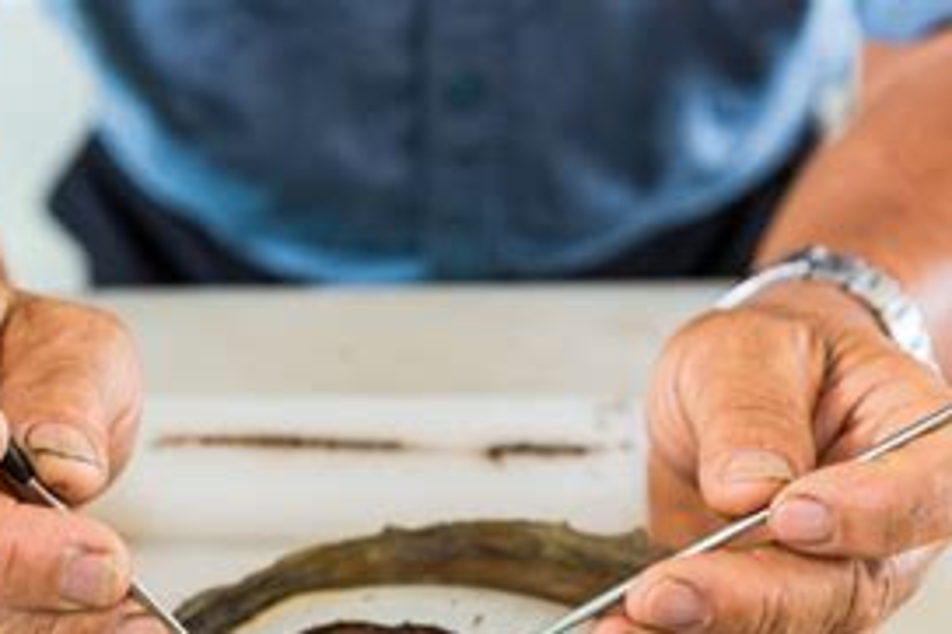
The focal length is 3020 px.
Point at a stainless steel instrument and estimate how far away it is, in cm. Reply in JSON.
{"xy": [740, 530], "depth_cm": 76.3}
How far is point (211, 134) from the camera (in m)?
1.097
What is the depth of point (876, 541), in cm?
76.2
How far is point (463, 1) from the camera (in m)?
1.031
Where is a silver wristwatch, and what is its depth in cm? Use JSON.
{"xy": [855, 285], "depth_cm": 89.1}
